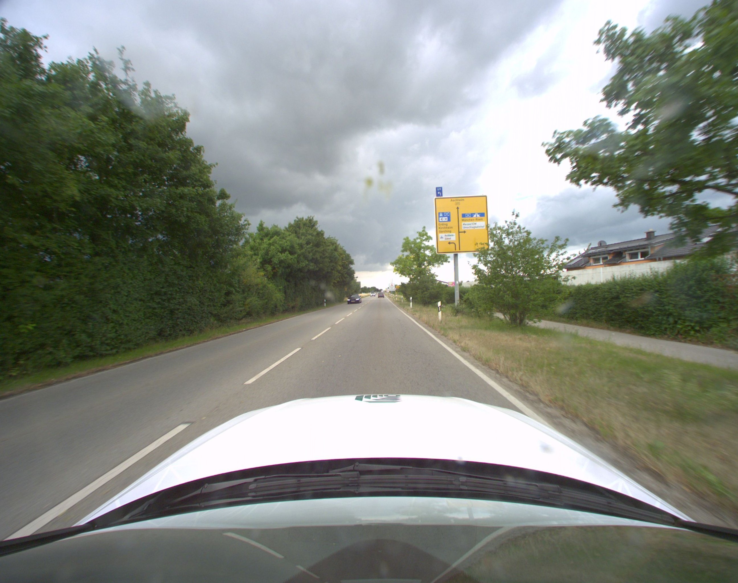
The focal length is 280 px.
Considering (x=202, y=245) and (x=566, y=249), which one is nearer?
(x=566, y=249)

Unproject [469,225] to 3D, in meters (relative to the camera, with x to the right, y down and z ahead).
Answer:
(6.06, -4.04, 17.48)

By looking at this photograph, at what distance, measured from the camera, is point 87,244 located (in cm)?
743

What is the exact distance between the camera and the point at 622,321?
1074cm

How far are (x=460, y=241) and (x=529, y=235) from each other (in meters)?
8.21

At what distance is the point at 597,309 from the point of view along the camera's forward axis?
39.7ft

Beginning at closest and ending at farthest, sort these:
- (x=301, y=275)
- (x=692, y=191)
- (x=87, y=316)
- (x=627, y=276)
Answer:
(x=692, y=191) < (x=87, y=316) < (x=627, y=276) < (x=301, y=275)

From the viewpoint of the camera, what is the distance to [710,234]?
12.7 ft

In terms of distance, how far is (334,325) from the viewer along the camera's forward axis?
43.0 ft

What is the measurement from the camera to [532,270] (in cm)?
843

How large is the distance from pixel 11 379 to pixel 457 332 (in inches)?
428

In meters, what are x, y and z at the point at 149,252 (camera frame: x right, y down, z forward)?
(-7.43, -1.22, 9.15)

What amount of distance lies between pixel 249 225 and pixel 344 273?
114 feet

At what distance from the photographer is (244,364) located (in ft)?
20.7

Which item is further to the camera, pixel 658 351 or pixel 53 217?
pixel 53 217

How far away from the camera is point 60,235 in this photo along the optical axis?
697cm

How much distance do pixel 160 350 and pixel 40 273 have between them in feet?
11.3

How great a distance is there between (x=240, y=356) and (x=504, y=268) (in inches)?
344

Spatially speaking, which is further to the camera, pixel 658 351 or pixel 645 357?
pixel 658 351

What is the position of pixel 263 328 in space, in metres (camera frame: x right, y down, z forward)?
(-5.75, 1.97, 14.33)

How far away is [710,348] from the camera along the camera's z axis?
7172 mm

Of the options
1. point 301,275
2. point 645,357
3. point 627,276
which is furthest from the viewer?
point 301,275

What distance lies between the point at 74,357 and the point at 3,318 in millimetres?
1572
